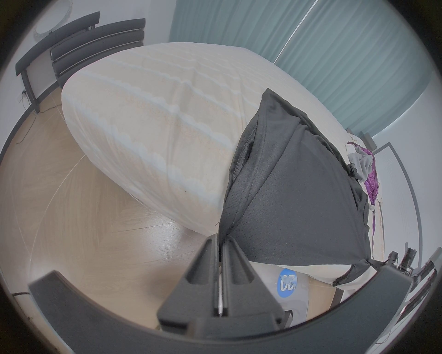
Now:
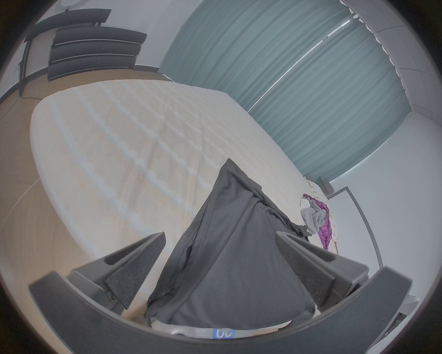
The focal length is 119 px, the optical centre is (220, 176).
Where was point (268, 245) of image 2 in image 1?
[325, 169]
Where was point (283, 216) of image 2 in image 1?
[333, 148]
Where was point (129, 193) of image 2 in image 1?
[179, 100]
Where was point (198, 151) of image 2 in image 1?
[236, 80]
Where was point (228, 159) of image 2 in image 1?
[268, 89]
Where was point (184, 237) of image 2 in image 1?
[242, 134]
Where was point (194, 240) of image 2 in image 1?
[253, 138]
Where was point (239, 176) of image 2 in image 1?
[282, 101]
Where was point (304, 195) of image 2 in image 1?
[348, 142]
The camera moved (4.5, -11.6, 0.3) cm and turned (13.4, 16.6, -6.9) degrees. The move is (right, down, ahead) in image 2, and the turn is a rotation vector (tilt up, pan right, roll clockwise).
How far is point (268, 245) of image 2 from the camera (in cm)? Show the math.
In image 1: (325, 169)
Lens distortion: too large to triangulate
Depth: about 28.5 cm
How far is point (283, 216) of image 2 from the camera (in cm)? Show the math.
In image 1: (333, 148)
Lens distortion: too large to triangulate
Depth: about 39.9 cm
